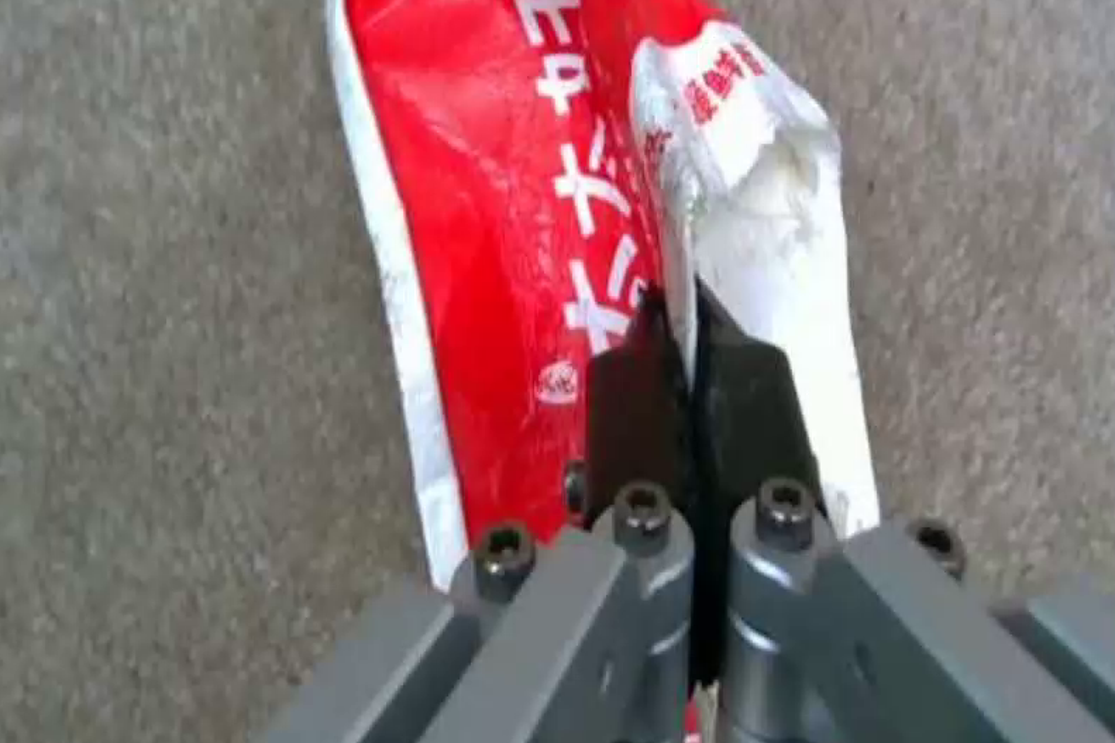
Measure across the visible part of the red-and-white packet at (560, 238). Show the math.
True size ≈ 10.3 cm
Edge pixels: (378, 263), (839, 202)
Size in pixels = sqrt((839 - 378)^2 + (263 - 202)^2) = 465 px
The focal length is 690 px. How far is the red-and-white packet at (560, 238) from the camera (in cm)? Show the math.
Depth = focal length * true size / size in pixels = 690 * 10.3 / 465 = 15.3 cm
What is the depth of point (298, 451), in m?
0.15
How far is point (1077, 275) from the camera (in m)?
0.18
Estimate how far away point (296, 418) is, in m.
0.15
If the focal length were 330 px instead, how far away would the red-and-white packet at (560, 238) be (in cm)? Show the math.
Depth = focal length * true size / size in pixels = 330 * 10.3 / 465 = 7.3 cm
